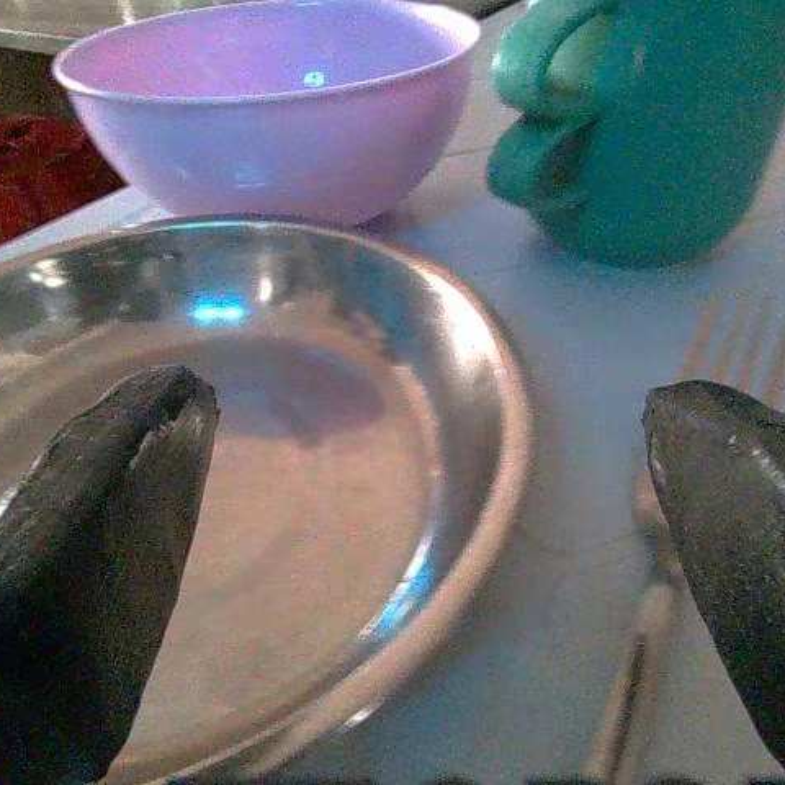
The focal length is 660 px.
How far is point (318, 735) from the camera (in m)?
0.096
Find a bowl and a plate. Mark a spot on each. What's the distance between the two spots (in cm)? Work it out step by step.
Bowl: pixel (285, 107), depth ≈ 19.3 cm
Plate: pixel (372, 448), depth ≈ 16.5 cm
Offset in the image plane ≈ 10.0 cm
Depth offset = 19.3 − 16.5 = 2.8 cm
Straight-line distance = √(offset in the image plane² + depth offset²) = √(10.0² + 2.8²) = 10.4 cm
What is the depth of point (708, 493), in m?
0.081
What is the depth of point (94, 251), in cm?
19.2
